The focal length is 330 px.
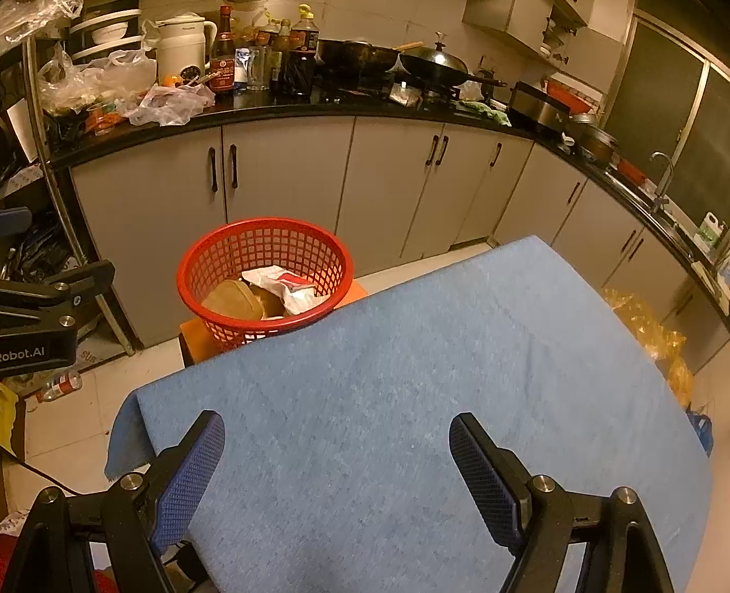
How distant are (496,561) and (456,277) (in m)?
0.34

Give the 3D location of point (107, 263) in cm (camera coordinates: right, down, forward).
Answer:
(-13.5, -2.1, 13.2)

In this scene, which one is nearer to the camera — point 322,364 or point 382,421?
point 382,421

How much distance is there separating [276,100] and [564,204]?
56.98 inches

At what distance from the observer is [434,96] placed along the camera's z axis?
46.23 inches

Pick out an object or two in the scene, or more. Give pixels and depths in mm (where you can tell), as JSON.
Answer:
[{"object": "brown tin", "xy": [234, 300], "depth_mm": 361}, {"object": "small bottle", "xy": [60, 385], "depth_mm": 741}, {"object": "black counter", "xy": [290, 107], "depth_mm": 718}, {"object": "red mesh basket", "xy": [264, 223]}, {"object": "blue tablecloth", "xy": [396, 385], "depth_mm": 297}, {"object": "yellow bag", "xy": [655, 337]}]

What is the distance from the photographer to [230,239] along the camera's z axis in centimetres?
41.6

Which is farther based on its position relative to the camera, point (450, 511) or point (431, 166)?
point (431, 166)

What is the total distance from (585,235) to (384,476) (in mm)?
1669

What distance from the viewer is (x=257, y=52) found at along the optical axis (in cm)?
73.8

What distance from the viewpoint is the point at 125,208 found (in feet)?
2.08

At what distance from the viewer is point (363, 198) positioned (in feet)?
3.68

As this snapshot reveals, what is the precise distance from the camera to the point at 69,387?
2.527 feet

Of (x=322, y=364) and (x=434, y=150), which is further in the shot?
(x=434, y=150)

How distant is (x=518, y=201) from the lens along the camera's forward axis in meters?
1.66

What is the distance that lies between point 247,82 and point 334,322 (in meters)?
0.91

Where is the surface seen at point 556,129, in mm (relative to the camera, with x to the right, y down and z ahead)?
(1047, -914, 1357)

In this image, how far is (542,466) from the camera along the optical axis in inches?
10.37
